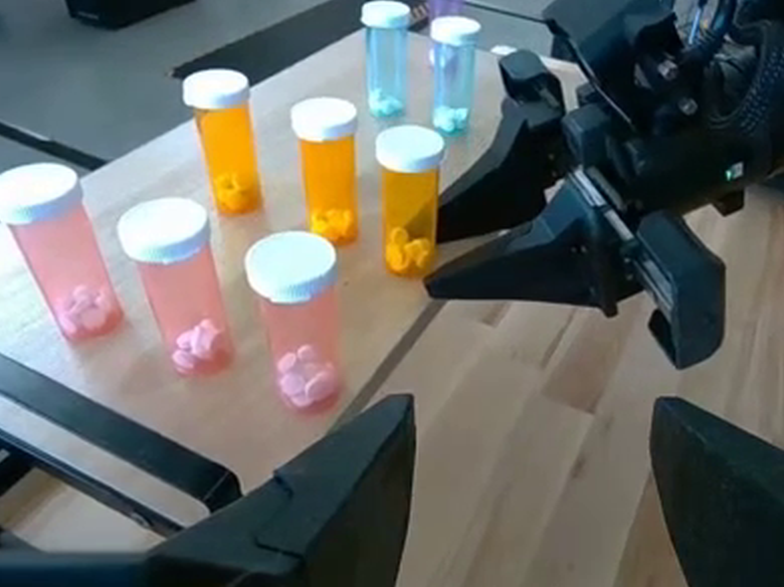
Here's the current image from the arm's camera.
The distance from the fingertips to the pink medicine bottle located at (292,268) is 12 cm.
